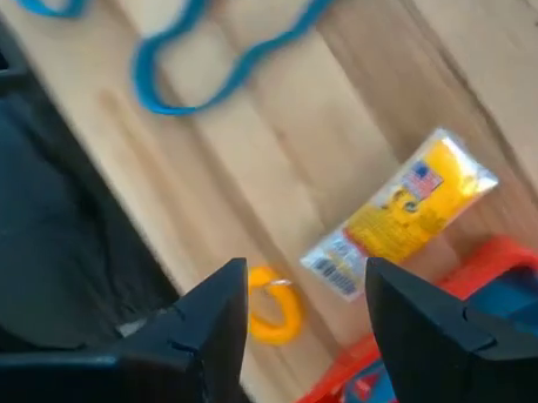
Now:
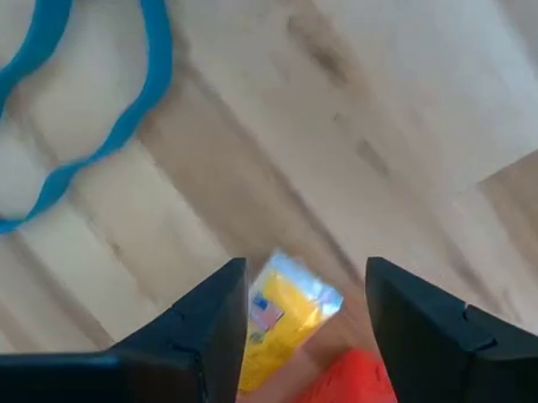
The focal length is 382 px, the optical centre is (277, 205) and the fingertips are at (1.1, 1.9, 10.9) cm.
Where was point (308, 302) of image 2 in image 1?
[467, 174]
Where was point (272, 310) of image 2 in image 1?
[429, 178]
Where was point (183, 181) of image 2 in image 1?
[353, 67]
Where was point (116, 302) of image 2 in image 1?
[270, 184]
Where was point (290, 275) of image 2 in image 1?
[452, 148]
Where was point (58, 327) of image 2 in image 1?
[214, 208]
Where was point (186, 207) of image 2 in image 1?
[351, 92]
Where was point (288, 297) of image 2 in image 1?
[448, 166]
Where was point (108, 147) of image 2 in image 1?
[289, 36]
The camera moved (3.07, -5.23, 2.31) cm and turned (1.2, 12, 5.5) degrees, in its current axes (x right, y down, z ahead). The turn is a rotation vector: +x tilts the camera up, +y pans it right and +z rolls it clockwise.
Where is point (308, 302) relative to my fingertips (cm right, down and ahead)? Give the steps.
Match in image 1: (467, 174)
Lens distortion: small
With the camera's turn undone = (467, 174) rotated by (-1.2, -12, -5.5) degrees = (372, 171)
Disparity in y = 171 - 302 = -131 px
Pixels from centre = 171 - 205 = -34 px
Depth = (focal length × move down - pixels from centre × move ahead) / disparity = (382 × (-5.23) - (-34) × 2.31) / (-131) = (-1997.86 - (-78.54)) / (-131) = -1919.32 / (-131) = 14.7 cm
Right of the camera = (x - centre x) × depth / focal length = (308 - 277) × 14.7 / 382 = 1.2 cm
Down from the camera = (y - centre y) × depth / focal length = (302 - 205) × 14.7 / 382 = 3.7 cm
From the fingertips = (right, down, depth) - fingertips = (1.2, 3.7, 14.7) - (1.1, 1.9, 10.9) = (0.1, 1.8, 3.8) cm
Is that point where the fingertips would close? no
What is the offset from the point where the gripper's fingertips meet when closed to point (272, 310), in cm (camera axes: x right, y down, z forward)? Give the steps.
Match in image 1: (429, 178)
Lens distortion: small
With the camera's turn undone = (429, 178) rotated by (-1.2, -12, -5.5) degrees = (340, 177)
Disparity in y = 177 - 310 = -133 px
Pixels from centre = 177 - 205 = -28 px
Depth = (focal length × move down - pixels from centre × move ahead) / disparity = (382 × (-5.23) - (-28) × 2.31) / (-133) = (-1997.86 - (-64.68)) / (-133) = -1933.18 / (-133) = 14.5 cm
Right of the camera = (x - centre x) × depth / focal length = (272 - 277) × 14.5 / 382 = -0.2 cm
Down from the camera = (y - centre y) × depth / focal length = (310 - 205) × 14.5 / 382 = 4.0 cm
From the fingertips = (right, down, depth) - fingertips = (-0.2, 4.0, 14.5) - (1.1, 1.9, 10.9) = (-1.3, 2.1, 3.6) cm
Is that point where the fingertips would close? no
